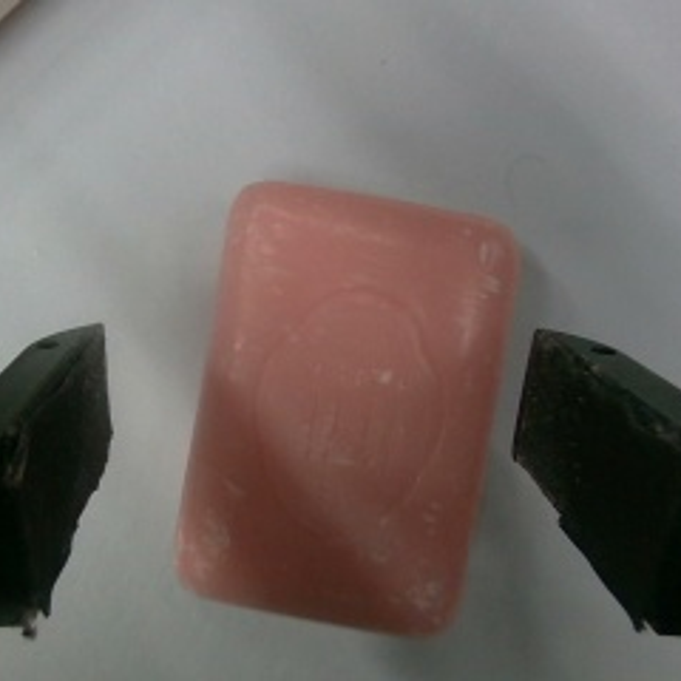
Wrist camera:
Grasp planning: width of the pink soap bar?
2.0 in.
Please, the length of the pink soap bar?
3.0 in.
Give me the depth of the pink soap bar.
4.2 in.
